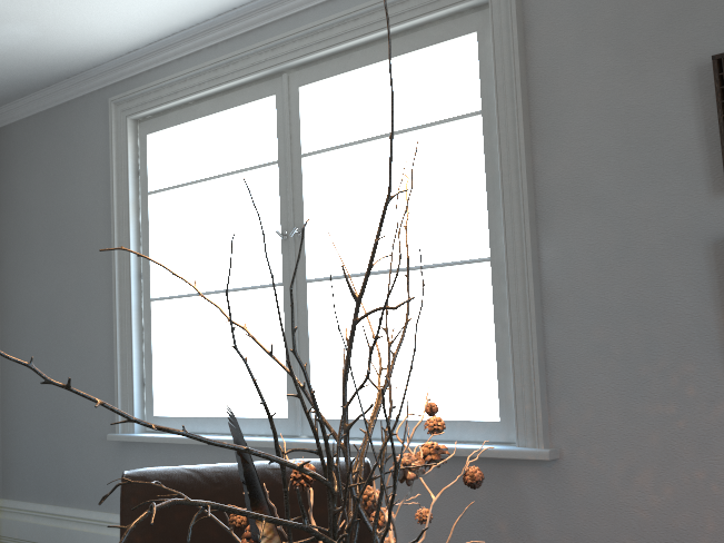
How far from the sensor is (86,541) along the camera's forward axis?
17.3 ft

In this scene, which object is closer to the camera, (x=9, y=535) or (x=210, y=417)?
(x=210, y=417)

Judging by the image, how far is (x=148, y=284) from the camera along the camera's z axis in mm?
5103

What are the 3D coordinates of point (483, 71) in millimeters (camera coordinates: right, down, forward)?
(457, -754, 3723)

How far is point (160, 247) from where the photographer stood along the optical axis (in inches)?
208

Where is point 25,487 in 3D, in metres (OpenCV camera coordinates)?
(-1.99, 1.28, 5.79)

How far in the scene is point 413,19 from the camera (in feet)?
12.8

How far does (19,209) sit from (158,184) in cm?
118

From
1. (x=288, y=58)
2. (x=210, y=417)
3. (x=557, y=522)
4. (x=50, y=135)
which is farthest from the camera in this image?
(x=50, y=135)

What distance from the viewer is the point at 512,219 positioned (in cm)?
355

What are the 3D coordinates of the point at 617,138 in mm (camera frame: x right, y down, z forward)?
(852, -443, 3302)

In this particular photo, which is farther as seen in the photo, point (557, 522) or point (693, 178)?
point (557, 522)

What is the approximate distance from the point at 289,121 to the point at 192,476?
1.90 metres

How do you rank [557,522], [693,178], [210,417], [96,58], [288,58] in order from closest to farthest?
[693,178] → [557,522] → [288,58] → [210,417] → [96,58]

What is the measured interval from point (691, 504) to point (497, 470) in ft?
2.36

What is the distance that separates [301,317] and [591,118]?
5.23ft

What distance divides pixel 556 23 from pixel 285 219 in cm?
154

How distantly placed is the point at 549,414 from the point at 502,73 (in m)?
1.23

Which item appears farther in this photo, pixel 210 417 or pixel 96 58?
pixel 96 58

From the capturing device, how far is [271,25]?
4472mm

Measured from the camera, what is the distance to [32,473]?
18.8 ft

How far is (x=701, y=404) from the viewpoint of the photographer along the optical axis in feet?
10.1

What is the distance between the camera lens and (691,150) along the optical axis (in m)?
3.13
